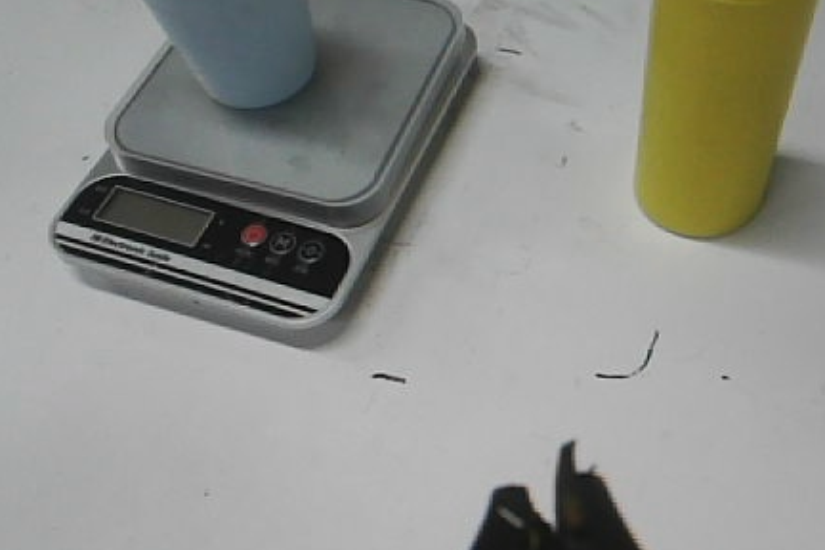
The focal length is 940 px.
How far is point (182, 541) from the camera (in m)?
0.378
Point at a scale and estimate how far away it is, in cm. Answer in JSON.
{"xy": [245, 218], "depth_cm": 43.9}
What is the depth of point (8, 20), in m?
0.555
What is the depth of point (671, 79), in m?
0.379
